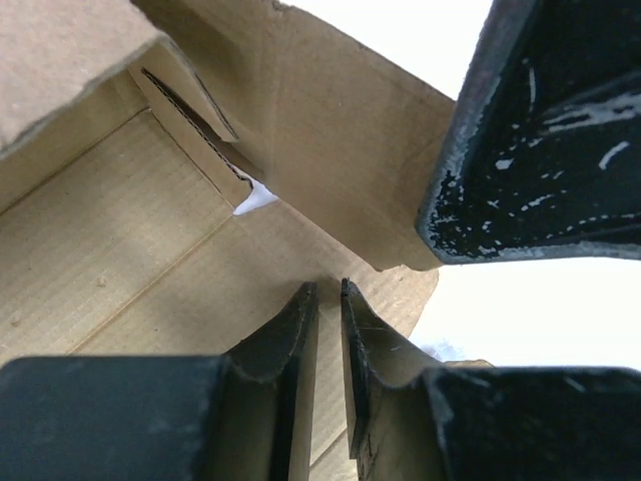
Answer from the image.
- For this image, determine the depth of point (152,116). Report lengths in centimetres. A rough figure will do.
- 15 cm
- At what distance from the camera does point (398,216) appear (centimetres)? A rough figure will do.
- 9 cm
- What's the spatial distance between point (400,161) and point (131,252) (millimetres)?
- 116 mm
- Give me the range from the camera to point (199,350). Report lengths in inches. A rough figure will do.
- 6 in
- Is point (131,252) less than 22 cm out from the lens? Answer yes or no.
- Yes
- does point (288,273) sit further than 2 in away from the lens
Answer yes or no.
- Yes
